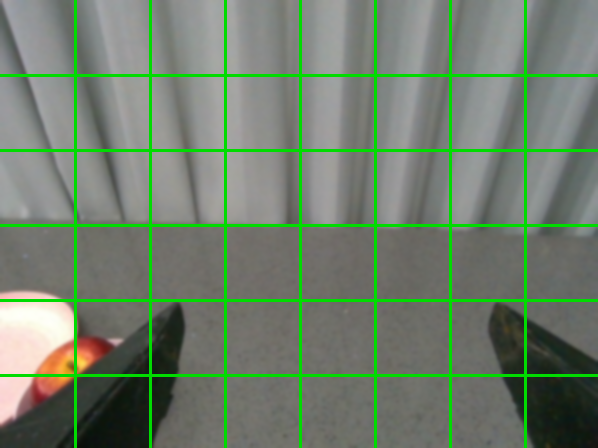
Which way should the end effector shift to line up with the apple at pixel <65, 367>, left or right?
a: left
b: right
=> a
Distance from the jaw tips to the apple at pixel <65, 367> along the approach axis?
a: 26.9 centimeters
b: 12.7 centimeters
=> b
